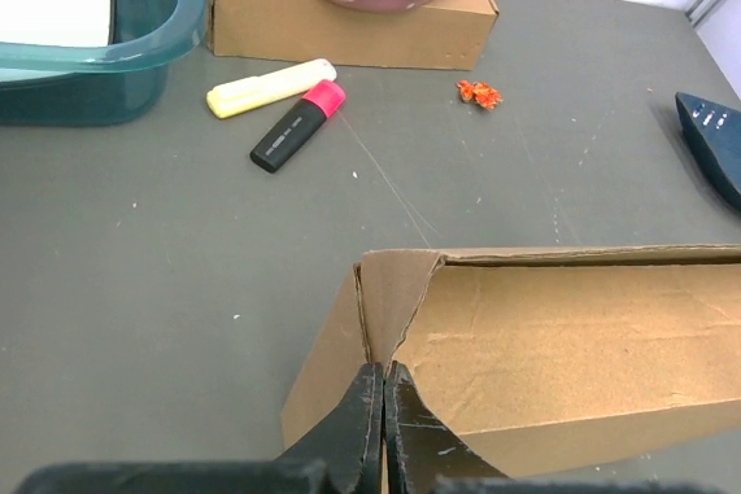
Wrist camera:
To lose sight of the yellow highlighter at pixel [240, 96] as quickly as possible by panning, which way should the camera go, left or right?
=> Right
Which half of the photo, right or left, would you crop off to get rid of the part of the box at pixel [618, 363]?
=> Right
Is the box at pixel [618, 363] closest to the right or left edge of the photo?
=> Right
